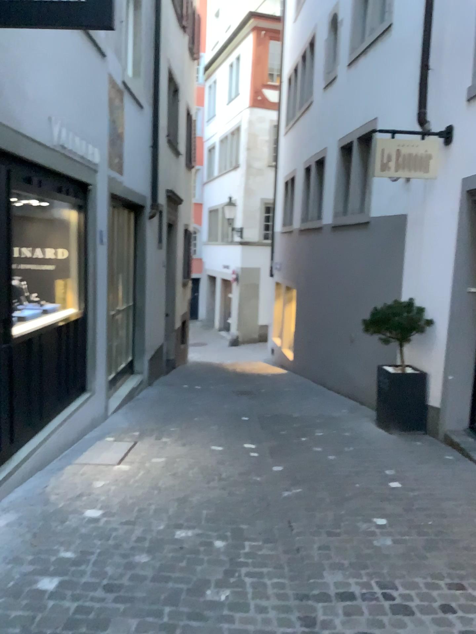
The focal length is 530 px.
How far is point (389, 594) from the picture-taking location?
2508 millimetres

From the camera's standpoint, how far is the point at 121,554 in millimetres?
2758

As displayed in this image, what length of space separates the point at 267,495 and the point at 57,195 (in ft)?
9.62

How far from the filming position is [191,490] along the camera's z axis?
3.80 meters

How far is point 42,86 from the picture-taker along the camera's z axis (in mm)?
3848

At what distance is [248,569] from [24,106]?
3.19 meters

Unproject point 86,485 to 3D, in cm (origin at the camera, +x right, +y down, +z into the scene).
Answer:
(-105, 123, 372)

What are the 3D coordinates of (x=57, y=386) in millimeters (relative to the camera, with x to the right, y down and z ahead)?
(-1559, 662, 4605)

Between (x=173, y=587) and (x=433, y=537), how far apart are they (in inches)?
62.6

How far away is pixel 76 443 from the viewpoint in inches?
189

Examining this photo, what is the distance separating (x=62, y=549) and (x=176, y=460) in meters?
1.75

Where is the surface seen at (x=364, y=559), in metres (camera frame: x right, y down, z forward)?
(0.68, 1.33, 2.84)

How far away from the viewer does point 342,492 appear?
3871mm

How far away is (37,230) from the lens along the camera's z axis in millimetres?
4008

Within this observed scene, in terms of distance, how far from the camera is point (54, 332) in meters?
4.44

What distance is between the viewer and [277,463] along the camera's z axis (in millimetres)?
4578
